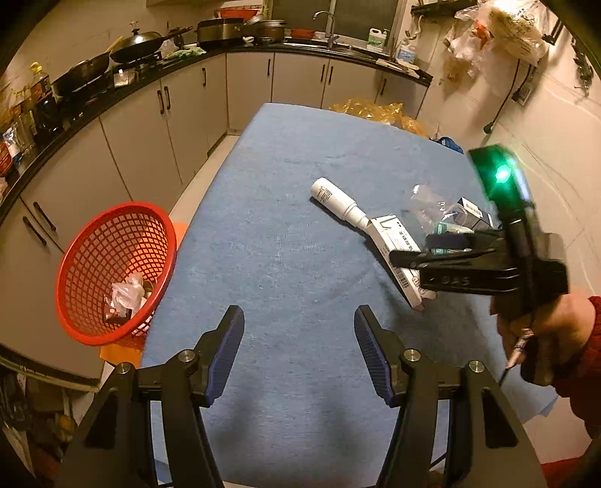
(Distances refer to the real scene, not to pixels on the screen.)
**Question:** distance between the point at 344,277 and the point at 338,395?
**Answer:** 124 mm

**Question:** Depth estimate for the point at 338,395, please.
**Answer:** 176 mm

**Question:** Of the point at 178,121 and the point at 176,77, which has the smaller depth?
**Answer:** The point at 176,77

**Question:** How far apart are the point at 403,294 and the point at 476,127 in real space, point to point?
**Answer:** 1013 mm

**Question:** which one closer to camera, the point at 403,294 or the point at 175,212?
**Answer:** The point at 403,294

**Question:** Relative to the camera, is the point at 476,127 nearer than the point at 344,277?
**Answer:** No

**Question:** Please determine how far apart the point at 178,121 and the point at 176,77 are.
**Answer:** 256 mm

